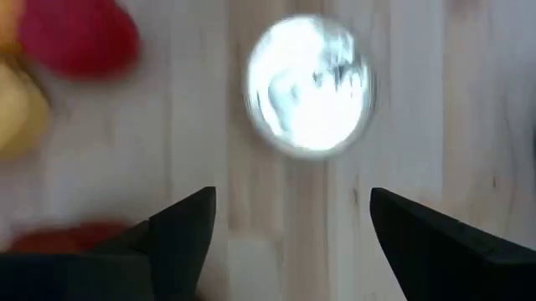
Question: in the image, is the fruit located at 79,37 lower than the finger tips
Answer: no

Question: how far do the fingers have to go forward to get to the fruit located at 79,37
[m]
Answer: 0.076

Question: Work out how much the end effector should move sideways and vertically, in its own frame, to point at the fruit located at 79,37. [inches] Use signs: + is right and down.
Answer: [-4.8, -2.5]

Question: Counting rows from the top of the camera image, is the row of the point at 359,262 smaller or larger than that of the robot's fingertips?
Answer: larger

